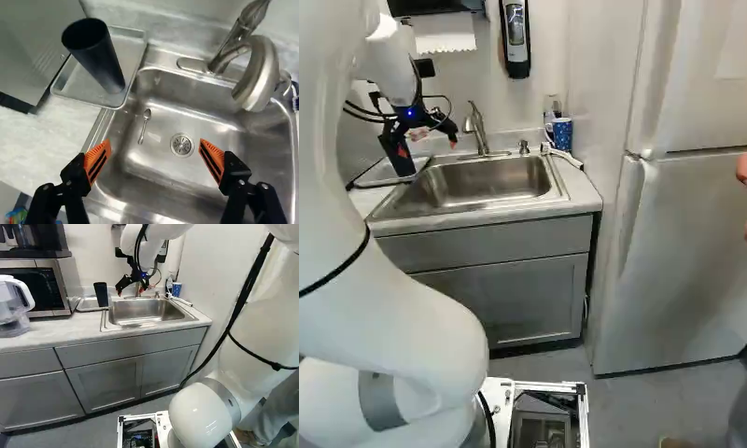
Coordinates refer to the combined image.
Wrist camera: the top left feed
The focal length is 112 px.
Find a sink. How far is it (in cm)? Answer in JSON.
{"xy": [200, 128], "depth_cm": 54.2}
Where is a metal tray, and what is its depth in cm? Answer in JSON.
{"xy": [85, 85], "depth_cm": 36.0}
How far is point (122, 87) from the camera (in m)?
0.34
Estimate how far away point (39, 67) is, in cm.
29.3
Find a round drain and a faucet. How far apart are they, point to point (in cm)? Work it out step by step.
Round drain: pixel (182, 145), depth ≈ 52.5 cm
Faucet: pixel (263, 75), depth ≈ 14.8 cm
Gap in the image plane ≈ 19.2 cm
Depth gap = 52.5 - 14.8 = 37.7 cm
Straight-line distance = sqrt(gap in the image plane^2 + depth gap^2) = sqrt(19.2^2 + 37.7^2) = 42.3 cm
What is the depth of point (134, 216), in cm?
25.7
